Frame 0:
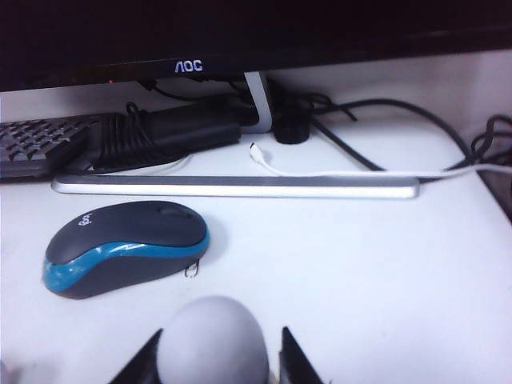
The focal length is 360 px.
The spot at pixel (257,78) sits 32.2 cm from the camera.
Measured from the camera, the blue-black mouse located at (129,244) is 20.2 cm away.
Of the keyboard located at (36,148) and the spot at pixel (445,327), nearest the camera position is the spot at pixel (445,327).
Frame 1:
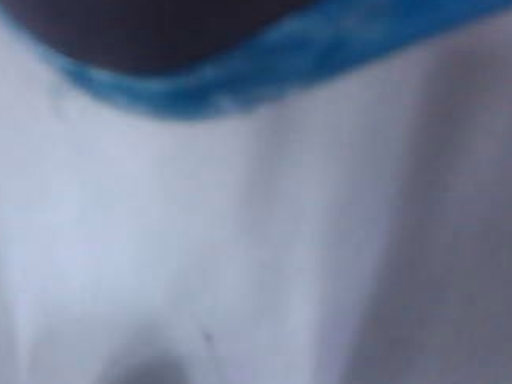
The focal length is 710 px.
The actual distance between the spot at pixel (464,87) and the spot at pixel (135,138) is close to 4.1 cm.
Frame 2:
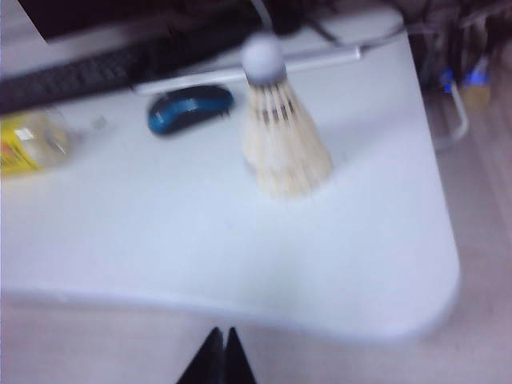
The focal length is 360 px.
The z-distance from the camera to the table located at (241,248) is 25.1 cm.
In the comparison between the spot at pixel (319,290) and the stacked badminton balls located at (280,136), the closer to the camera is the spot at pixel (319,290).
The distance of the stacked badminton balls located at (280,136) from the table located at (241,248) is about 8.2 cm.
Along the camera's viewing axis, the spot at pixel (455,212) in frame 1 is 8.6 cm out.
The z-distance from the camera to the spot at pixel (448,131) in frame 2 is 36.1 cm.
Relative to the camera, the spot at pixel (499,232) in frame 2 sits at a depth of 27.0 cm.
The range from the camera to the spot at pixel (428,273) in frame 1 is 8.9 cm.
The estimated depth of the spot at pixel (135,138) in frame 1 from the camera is 9.3 cm.
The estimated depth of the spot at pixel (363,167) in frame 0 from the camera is 30.4 cm.
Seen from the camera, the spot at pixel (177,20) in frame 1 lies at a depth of 7.9 cm.
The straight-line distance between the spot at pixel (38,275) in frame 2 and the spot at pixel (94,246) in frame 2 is 4.7 cm.
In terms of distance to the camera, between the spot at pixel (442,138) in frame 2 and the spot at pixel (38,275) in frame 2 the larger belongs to the spot at pixel (442,138) in frame 2.
